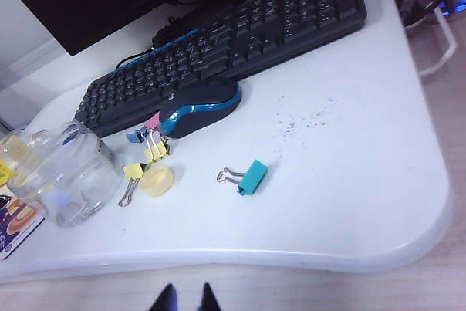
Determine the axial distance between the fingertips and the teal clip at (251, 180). 15.0 centimeters along the approach axis.
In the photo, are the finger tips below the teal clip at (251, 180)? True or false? True.
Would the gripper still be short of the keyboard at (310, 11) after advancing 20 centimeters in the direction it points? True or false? True.
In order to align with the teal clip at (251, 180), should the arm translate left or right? Going by the photo, right.
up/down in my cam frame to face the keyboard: Camera frame says up.
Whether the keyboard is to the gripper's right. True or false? True.
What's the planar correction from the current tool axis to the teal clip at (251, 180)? Go 2.6 centimeters to the right and 7.3 centimeters down.
